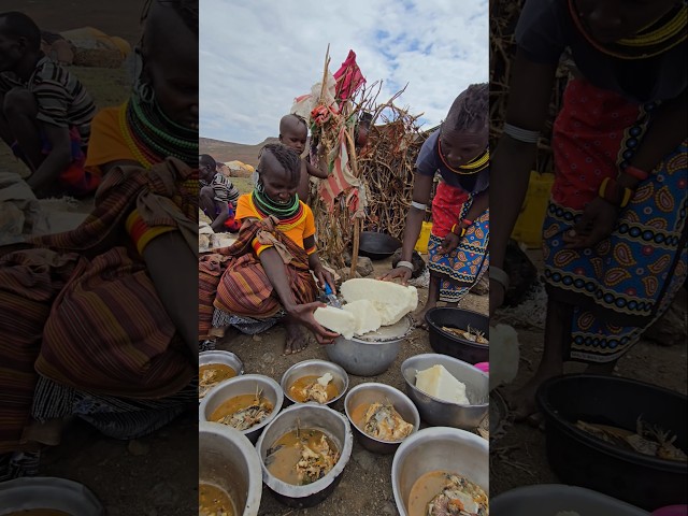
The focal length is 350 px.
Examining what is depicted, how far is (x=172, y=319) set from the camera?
0.67m

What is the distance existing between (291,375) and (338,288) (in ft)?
1.91

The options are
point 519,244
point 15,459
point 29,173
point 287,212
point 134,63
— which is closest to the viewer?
point 519,244

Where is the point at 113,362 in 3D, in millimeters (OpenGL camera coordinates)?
(-477, -217, -714)

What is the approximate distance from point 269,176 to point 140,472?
1075 millimetres

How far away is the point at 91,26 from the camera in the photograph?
0.63 meters

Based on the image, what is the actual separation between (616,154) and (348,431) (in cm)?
97

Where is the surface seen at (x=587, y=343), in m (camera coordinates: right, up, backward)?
(0.34, -0.12, -0.48)

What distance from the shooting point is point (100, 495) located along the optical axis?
0.87 m

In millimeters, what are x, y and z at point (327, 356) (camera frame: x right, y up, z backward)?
(-60, -355, -1248)

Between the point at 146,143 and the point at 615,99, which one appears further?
the point at 146,143

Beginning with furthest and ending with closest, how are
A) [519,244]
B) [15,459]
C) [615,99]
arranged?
[15,459] → [519,244] → [615,99]

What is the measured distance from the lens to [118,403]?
840 mm

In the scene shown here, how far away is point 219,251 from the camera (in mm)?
1459

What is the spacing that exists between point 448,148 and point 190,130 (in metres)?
0.91

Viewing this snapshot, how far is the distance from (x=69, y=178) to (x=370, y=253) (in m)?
1.31

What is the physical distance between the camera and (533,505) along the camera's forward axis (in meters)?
0.49

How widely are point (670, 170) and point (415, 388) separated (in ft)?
3.10

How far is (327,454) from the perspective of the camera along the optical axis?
1.06 metres

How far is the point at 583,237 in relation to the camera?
43 centimetres

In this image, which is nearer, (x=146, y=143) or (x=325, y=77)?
(x=146, y=143)

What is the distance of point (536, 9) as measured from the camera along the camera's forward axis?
1.32 feet

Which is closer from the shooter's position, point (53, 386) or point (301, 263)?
point (53, 386)
